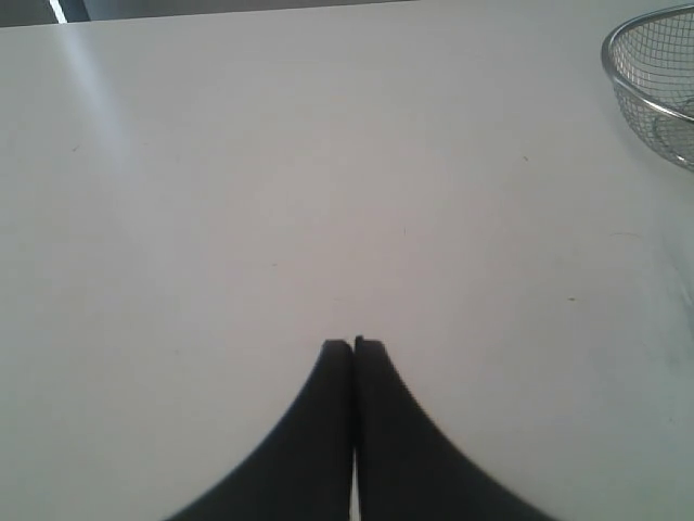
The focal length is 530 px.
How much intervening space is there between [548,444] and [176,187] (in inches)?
11.45

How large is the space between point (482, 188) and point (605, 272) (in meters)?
0.099

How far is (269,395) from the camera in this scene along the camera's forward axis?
25.6cm

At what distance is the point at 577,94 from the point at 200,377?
1.236ft

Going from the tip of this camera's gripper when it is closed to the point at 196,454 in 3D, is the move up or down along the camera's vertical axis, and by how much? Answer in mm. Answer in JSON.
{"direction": "down", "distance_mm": 64}

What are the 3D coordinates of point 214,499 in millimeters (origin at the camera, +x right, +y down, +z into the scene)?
(-16, 31, 64)

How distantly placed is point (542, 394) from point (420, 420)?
0.609 feet

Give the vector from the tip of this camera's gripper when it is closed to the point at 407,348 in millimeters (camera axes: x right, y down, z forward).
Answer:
(29, 25, 150)

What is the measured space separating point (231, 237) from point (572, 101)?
0.991 feet

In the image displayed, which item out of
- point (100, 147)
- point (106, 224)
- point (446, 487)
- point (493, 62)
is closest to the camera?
point (446, 487)

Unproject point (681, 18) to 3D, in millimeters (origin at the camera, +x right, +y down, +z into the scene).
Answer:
(270, -174, 432)

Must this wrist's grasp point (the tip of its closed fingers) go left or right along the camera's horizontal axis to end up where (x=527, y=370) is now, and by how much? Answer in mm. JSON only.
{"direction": "right", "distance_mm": 85}

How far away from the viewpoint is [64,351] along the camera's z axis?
0.281m

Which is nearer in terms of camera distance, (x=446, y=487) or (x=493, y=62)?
(x=446, y=487)

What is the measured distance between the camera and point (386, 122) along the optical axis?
443 mm

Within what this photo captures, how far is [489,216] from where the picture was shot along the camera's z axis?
1.132 feet

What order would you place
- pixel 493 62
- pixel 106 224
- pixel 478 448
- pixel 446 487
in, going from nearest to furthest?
pixel 446 487 < pixel 478 448 < pixel 106 224 < pixel 493 62

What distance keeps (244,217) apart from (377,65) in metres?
0.250

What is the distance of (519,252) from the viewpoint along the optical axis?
12.54 inches

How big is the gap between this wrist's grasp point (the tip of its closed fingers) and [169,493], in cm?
14.9

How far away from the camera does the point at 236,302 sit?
0.302 meters

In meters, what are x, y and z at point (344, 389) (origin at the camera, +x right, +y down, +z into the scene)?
(0.000, 0.027, 0.094)

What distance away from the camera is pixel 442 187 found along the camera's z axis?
37.1 centimetres

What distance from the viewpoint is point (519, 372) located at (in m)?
0.256

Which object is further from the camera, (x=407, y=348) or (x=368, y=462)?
(x=407, y=348)

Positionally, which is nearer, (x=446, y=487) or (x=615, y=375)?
(x=446, y=487)

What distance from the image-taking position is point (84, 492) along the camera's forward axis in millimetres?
225
